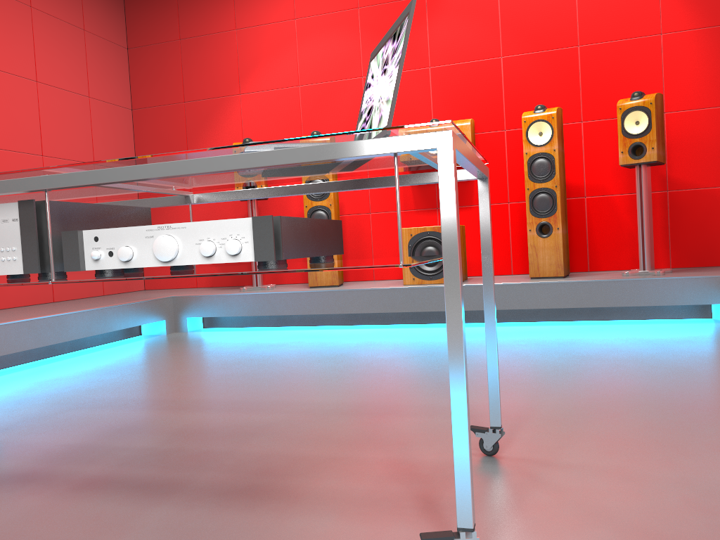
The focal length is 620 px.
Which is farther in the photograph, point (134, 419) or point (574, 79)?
point (574, 79)

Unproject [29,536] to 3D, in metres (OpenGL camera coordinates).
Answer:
(-0.63, -0.50, -1.18)

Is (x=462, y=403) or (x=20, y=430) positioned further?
(x=20, y=430)

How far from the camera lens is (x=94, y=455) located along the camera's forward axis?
5.42 feet

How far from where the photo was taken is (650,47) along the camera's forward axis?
4.00m

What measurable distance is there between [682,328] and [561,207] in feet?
3.20

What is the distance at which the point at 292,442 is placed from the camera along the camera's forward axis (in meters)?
1.66

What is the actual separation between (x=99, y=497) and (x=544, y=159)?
3115 mm

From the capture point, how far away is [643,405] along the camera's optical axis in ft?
5.97

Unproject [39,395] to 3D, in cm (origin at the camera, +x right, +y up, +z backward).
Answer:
(-126, -49, -245)

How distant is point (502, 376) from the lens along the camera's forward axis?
7.57 feet

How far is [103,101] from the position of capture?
4847 millimetres

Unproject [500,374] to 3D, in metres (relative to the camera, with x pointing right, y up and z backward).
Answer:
(0.53, -0.39, -2.35)

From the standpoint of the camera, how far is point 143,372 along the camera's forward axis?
2825 millimetres

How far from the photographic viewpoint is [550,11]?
417 cm

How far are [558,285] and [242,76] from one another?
9.56 ft

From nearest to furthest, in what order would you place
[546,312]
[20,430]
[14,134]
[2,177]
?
[2,177] < [20,430] < [546,312] < [14,134]

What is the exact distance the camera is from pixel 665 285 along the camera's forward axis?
10.9 ft

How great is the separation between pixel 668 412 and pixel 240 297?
9.42 ft

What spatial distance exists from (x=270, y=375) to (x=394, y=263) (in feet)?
5.49

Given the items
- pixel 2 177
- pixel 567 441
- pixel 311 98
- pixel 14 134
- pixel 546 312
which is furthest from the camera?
pixel 311 98

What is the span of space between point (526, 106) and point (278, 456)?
3.39m

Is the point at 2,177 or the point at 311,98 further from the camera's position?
the point at 311,98
